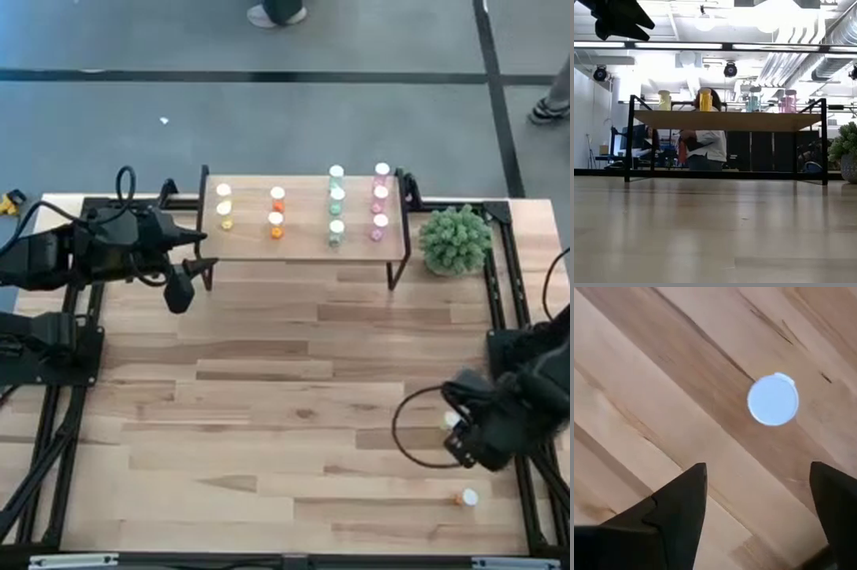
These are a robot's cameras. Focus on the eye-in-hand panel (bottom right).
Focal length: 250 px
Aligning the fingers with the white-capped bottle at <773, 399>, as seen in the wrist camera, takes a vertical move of 23 millimetres up.
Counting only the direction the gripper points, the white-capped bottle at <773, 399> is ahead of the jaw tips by 34 millimetres.
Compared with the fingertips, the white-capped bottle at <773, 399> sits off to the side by 7 millimetres to the right.
